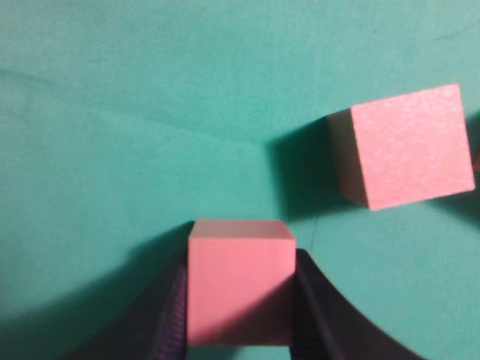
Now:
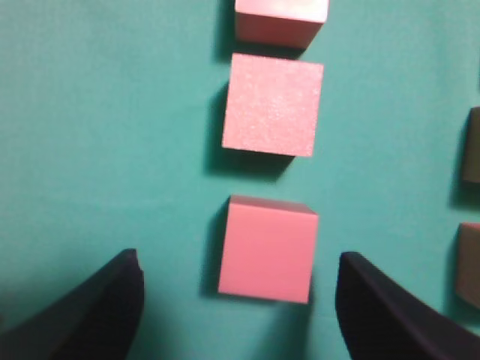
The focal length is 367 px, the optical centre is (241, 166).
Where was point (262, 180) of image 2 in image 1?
out of view
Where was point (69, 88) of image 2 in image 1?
out of view
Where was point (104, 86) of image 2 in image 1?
out of view
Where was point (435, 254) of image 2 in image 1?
out of view
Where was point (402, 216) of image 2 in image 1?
out of view
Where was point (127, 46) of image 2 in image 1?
out of view
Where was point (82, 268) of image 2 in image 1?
out of view
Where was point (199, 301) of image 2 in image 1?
out of view
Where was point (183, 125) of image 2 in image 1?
out of view
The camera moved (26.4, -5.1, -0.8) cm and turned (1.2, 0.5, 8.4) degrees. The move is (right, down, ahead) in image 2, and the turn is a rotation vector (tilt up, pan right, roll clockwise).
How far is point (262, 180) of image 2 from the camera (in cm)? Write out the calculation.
In image 1: out of view, so can't triangulate
Estimated depth: about 14.8 cm
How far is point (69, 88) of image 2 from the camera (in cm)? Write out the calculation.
In image 1: out of view, so can't triangulate
Estimated depth: about 14.6 cm
